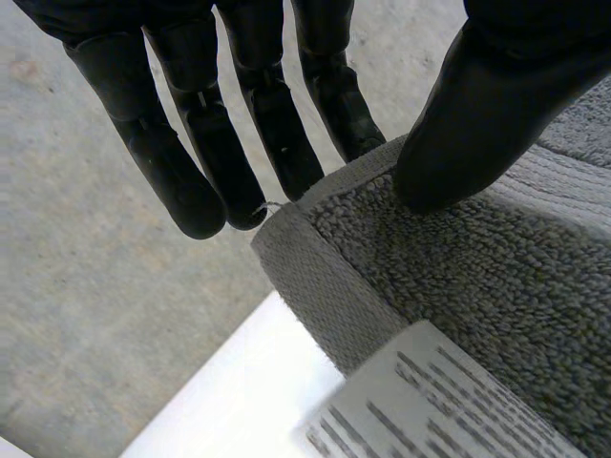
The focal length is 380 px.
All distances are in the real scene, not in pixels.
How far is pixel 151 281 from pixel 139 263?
28mm

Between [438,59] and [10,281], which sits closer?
[10,281]

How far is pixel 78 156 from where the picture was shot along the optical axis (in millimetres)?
454

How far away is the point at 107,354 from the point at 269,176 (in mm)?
314

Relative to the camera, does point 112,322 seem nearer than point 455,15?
Yes

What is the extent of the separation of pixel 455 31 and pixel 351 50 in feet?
0.669

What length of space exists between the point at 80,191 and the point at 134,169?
0.067 m

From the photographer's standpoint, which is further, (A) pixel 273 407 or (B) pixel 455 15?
(B) pixel 455 15

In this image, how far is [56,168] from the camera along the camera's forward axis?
447 millimetres

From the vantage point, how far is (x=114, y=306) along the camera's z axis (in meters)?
0.471

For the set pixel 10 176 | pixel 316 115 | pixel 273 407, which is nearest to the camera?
pixel 273 407

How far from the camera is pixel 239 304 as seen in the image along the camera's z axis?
0.523 m

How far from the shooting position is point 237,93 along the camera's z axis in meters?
0.515

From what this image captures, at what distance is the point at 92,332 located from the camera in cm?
46.4

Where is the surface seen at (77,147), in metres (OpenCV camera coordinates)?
(-0.279, -0.104, 0.453)

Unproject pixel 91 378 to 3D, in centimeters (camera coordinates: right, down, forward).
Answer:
(-26.9, 18.3, 46.4)

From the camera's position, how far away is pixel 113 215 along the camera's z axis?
0.468 metres

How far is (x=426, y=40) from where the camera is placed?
61.4 cm

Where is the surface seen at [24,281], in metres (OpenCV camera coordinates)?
(-0.334, 0.058, 0.439)

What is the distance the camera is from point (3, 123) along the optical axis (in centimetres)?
42.9

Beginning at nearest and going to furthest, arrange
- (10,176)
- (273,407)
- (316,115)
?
(273,407) → (10,176) → (316,115)

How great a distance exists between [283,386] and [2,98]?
450 millimetres

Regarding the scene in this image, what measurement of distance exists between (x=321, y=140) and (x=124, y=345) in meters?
0.388
